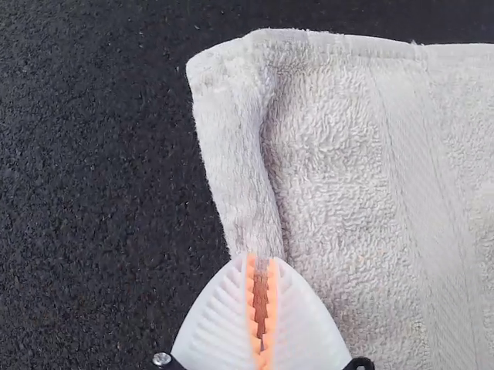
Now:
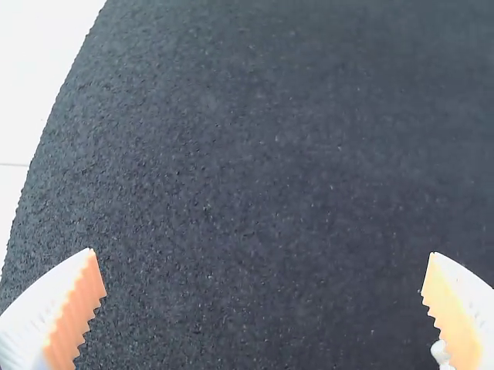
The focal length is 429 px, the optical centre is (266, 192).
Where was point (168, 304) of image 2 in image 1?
out of view
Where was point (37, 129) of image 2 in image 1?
out of view
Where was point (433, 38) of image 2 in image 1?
out of view
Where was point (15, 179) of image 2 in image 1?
out of view
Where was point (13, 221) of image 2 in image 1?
out of view
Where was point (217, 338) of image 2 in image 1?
out of view
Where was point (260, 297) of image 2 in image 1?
out of view
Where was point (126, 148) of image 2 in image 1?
out of view
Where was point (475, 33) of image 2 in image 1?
out of view
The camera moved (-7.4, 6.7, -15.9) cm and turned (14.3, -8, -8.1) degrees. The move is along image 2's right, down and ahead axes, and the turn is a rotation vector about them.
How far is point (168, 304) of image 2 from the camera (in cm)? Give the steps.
In image 1: out of view, so can't triangulate
Depth ≈ 21.5 cm
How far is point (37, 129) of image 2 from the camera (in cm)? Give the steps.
In image 1: out of view, so can't triangulate
Depth ≈ 27.4 cm
